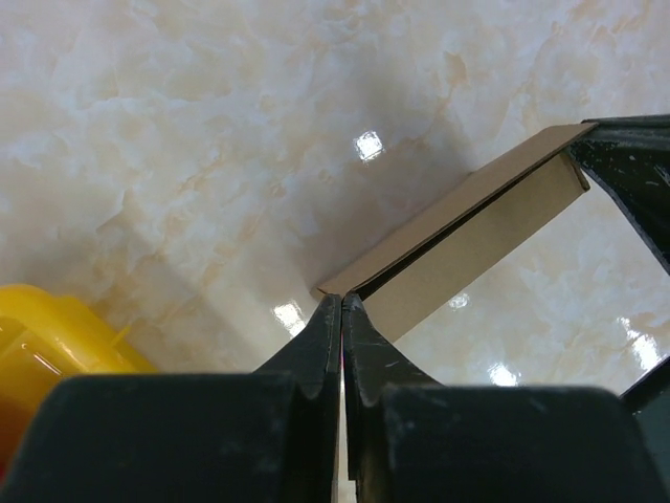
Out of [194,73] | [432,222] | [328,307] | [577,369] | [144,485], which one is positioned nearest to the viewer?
[144,485]

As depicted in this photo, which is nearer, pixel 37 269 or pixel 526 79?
pixel 37 269

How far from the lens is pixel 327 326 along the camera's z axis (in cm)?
10.9

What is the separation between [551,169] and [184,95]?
0.190 metres

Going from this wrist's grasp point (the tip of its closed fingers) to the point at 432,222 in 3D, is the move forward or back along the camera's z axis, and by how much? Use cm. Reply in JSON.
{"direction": "forward", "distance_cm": 4.7}

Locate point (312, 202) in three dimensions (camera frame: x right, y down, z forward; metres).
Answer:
(-0.017, -0.029, 0.244)

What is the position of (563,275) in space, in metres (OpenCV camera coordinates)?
(0.160, 0.016, 0.291)

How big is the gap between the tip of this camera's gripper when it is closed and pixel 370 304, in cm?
2.4

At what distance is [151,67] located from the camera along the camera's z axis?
0.709 feet

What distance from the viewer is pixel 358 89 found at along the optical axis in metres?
0.242

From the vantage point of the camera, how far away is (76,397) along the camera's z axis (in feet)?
0.109

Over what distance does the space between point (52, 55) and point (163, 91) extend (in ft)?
0.178

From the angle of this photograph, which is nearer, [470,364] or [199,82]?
[199,82]

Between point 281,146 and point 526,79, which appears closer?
point 281,146

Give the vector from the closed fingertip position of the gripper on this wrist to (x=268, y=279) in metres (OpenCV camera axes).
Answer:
(-0.044, -0.003, 0.094)

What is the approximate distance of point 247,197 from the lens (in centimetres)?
23.5

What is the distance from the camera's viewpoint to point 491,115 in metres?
0.264

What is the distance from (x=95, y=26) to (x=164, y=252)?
4.75 inches

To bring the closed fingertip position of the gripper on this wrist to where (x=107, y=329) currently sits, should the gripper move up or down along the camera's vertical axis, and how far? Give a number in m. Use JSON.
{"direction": "down", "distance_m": 0.022}

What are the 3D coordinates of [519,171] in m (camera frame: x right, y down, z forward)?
(0.081, -0.036, 0.183)

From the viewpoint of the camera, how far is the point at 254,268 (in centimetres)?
24.1

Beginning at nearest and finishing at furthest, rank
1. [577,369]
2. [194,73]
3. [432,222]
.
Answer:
1. [432,222]
2. [194,73]
3. [577,369]

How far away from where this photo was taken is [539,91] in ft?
0.885

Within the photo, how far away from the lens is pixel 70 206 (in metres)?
0.215

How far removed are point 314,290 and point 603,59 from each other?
9.94 inches

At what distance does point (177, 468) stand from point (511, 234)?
7.04 inches

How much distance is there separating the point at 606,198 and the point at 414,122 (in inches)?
6.20
